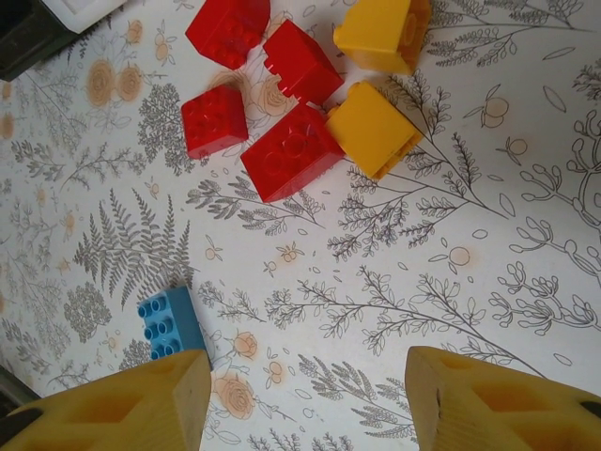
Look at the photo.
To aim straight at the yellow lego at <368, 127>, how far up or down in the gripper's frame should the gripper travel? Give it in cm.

4.0 cm up

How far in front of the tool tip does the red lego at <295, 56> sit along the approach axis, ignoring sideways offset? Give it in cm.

about 12.8 cm

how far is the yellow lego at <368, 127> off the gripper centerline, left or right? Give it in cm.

3.1 cm to the right

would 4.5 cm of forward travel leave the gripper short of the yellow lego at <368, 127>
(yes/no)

yes

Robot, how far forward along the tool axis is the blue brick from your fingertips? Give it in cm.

about 12.7 cm

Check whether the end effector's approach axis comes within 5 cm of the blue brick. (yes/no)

no

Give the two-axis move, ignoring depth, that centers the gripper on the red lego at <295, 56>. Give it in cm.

0.4 cm to the left, 7.1 cm up

